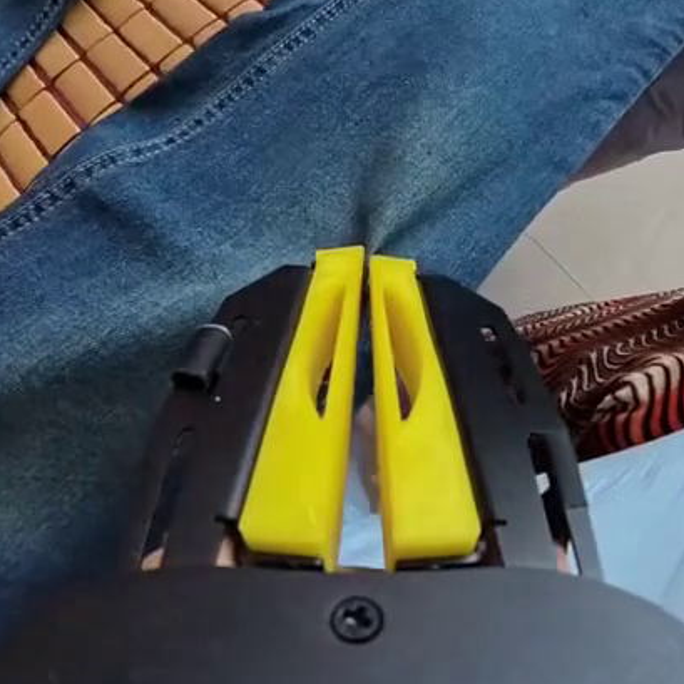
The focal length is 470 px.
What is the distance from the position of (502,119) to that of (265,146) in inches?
5.06

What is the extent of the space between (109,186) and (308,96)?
0.103 m

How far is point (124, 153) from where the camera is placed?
7.38 inches

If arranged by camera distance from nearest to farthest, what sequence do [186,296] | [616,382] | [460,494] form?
1. [460,494]
2. [186,296]
3. [616,382]

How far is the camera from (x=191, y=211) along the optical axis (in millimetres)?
197

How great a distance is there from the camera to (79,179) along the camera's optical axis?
7.14 inches

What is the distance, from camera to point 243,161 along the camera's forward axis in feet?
0.670

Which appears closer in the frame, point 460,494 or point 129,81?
point 460,494

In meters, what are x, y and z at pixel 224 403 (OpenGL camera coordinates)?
(-0.021, -0.011, -0.084)

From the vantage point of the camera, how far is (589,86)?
0.243 metres

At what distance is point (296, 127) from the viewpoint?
0.685ft

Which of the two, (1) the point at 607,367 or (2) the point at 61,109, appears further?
(1) the point at 607,367

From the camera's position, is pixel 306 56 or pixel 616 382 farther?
pixel 616 382

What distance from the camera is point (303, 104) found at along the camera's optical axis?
20.9cm

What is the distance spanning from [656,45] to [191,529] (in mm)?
385

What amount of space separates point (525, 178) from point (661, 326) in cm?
23.3

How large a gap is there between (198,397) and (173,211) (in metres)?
0.135

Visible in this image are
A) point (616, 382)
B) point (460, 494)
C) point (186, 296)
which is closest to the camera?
point (460, 494)

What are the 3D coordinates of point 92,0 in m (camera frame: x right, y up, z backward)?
(-0.150, 0.187, -0.206)

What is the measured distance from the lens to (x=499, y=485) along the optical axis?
71 mm

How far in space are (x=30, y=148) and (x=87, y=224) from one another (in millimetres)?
78

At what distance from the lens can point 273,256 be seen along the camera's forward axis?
20.7 cm

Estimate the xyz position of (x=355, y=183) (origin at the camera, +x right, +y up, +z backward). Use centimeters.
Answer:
(0.6, 7.4, -21.3)
